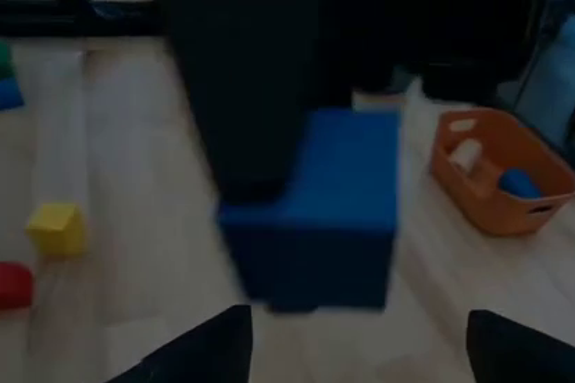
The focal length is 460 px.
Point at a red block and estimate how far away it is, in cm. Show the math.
Location: (2, 287)
Edges: (0, 262), (0, 310)
Span in pixels = 310 − 262 = 48 px
Real span ≈ 3.5 cm
Distance = focal length × real span / span in pixels = 460 × 3.5 / 48 = 33.5 cm
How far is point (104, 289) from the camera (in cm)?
35.3
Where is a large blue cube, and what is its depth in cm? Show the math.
Location: (310, 239)
Edges: (218, 210), (396, 210)
Span in pixels = 396 − 218 = 178 px
Real span ≈ 2.9 cm
Distance = focal length × real span / span in pixels = 460 × 2.9 / 178 = 7.5 cm
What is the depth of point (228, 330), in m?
0.089
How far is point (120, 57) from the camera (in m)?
0.603
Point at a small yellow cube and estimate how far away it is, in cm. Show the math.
Location: (57, 229)
Edges: (56, 203), (56, 256)
Span in pixels = 256 − 203 = 53 px
Real span ≈ 4.2 cm
Distance = focal length × real span / span in pixels = 460 × 4.2 / 53 = 36.5 cm
